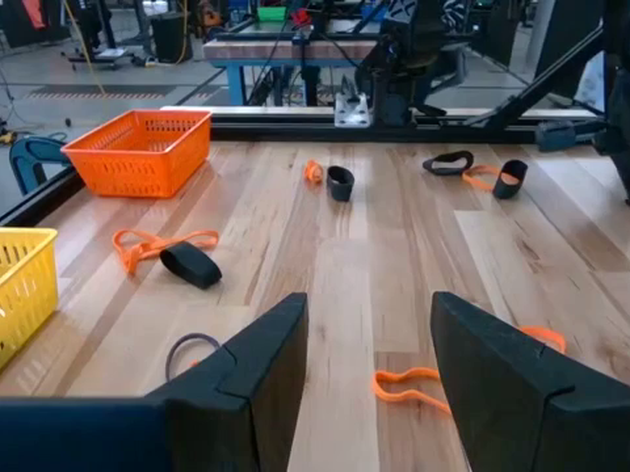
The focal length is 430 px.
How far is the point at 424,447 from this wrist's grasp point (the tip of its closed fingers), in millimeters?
140

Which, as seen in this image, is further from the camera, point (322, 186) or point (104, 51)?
point (104, 51)

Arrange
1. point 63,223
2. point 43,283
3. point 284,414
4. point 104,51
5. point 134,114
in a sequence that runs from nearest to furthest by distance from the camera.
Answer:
point 284,414 < point 43,283 < point 63,223 < point 134,114 < point 104,51

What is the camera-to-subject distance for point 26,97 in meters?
4.192

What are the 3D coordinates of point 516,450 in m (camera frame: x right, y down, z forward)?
(0.032, 0.034, 0.065)

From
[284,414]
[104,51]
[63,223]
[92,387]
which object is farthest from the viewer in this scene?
[104,51]

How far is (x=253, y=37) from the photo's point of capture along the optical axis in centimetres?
166.1

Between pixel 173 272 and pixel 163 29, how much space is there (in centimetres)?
575.4

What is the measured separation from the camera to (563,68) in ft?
1.751

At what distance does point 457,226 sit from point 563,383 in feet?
1.164

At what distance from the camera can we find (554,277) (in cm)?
32.7

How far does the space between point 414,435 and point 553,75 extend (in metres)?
0.521

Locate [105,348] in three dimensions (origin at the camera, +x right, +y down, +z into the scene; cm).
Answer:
(-13.5, 7.3, 27.9)

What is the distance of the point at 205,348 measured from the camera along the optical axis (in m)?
0.276

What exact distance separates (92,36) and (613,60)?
6044 millimetres

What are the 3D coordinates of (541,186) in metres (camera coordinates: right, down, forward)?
(0.256, -0.056, 0.467)

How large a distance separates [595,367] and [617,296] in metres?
0.084

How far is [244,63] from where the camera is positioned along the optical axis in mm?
1605

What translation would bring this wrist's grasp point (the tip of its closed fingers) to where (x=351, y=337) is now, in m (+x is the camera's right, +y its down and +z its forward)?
(0.008, 0.047, 0.171)

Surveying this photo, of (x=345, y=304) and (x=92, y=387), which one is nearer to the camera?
(x=92, y=387)

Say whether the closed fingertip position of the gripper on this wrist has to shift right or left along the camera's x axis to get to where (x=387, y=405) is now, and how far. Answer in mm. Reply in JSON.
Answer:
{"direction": "right", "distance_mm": 25}

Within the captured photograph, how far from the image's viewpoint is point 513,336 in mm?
77

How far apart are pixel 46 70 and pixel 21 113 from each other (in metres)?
1.612

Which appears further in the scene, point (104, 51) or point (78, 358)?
point (104, 51)

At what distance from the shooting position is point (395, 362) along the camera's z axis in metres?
0.260

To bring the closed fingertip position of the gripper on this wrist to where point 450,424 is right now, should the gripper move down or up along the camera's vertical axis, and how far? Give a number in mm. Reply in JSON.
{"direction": "down", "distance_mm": 81}

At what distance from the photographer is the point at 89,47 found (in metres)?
5.155
